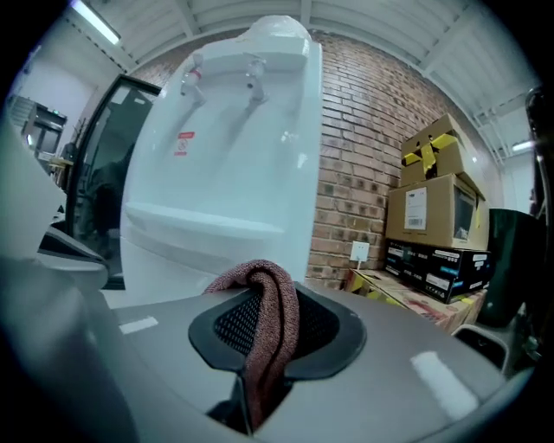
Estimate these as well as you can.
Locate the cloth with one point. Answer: (x=272, y=320)
